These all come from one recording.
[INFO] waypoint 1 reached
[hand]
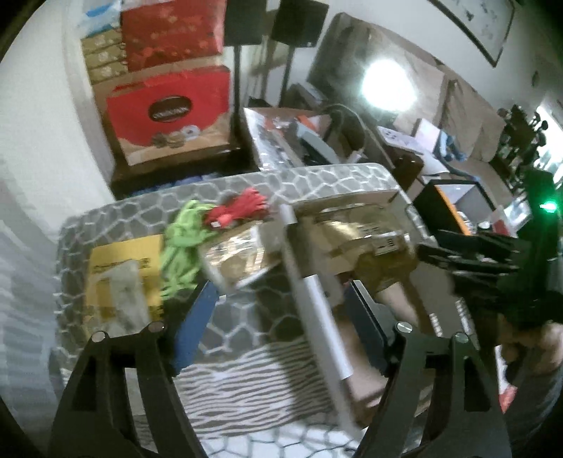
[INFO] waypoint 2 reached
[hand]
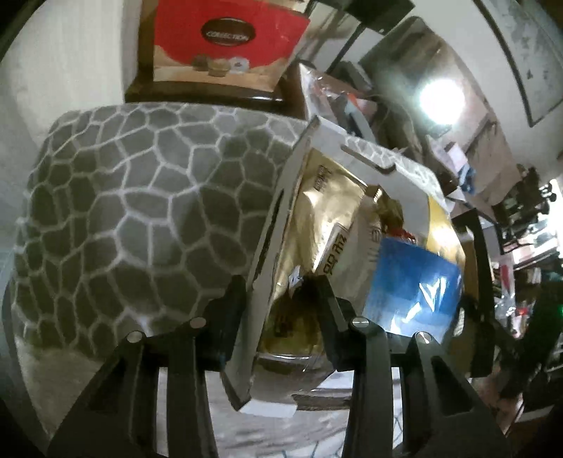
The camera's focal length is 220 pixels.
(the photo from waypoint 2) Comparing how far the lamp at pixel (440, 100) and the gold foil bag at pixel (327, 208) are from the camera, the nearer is the gold foil bag.
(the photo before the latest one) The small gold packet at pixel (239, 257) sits 205 mm from the camera.
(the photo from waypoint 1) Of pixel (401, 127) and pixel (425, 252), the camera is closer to pixel (425, 252).
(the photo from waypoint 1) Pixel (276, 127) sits 671 mm from the camera.
